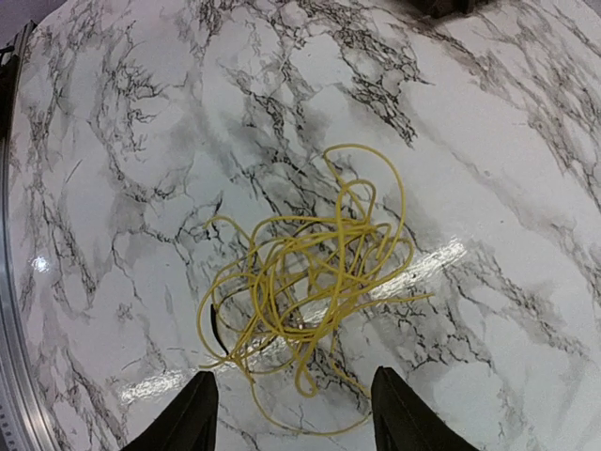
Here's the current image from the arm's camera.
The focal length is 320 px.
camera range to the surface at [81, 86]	11.4 in
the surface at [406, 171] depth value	7.8 in
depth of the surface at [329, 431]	6.7 in
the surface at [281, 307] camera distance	7.6 in
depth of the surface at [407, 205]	7.6 in
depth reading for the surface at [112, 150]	9.9 in
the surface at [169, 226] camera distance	8.7 in
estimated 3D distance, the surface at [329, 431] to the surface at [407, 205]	5.9 in
